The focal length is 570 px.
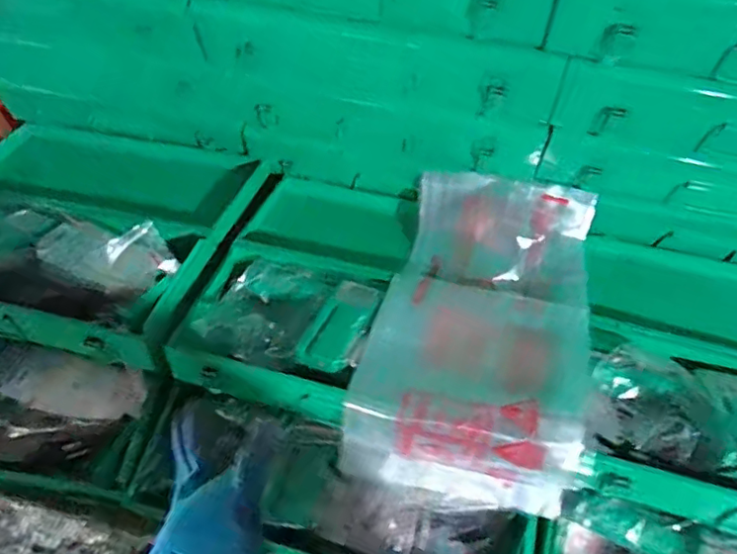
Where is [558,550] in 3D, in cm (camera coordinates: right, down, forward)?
(17.3, 24.8, 52.2)

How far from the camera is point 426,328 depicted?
55.0 centimetres

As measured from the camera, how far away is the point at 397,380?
1.669 feet

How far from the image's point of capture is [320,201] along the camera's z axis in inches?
27.89

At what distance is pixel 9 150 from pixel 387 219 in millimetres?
523

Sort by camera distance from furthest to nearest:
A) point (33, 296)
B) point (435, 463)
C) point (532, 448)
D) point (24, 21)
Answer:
point (24, 21) > point (33, 296) > point (435, 463) > point (532, 448)

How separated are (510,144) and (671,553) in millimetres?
404

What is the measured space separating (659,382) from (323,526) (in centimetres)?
33.9

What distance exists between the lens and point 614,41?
466 mm

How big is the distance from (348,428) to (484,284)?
21.2 cm

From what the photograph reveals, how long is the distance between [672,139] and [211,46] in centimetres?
47.7

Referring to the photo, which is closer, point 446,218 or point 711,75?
point 711,75

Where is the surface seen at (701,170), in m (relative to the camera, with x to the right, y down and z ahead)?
(0.325, -0.103, 0.559)

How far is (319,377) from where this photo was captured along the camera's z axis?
1.689ft

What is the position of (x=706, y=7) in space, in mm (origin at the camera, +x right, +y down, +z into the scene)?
(250, -199, 424)

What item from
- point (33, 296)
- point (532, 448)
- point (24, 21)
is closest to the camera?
point (532, 448)

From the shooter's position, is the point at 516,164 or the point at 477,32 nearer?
the point at 477,32

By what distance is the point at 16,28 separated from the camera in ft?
2.270

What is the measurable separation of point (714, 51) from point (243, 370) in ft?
1.559

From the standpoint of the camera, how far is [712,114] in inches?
19.97

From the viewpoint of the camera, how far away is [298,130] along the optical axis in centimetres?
67.7

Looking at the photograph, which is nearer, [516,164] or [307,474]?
[307,474]

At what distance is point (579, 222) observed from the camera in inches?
24.89
